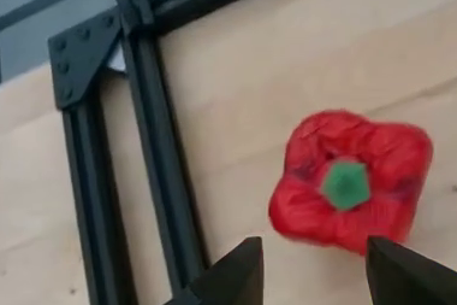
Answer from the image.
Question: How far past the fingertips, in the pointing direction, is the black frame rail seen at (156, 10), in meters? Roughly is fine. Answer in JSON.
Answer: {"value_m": 0.20}

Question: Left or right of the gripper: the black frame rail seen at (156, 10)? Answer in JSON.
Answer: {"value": "left"}

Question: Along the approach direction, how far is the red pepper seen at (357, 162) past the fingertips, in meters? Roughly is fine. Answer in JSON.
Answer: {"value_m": 0.06}

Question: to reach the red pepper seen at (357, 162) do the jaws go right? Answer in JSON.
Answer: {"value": true}

